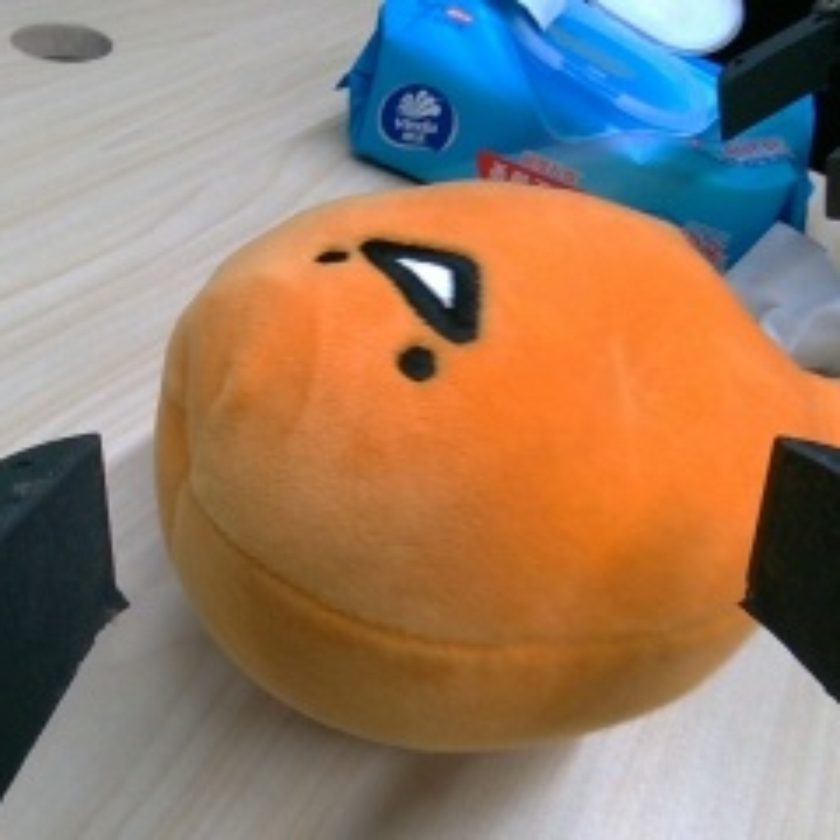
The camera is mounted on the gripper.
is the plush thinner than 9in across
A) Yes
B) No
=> A) Yes
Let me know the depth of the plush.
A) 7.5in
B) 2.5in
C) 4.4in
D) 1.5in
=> C) 4.4in
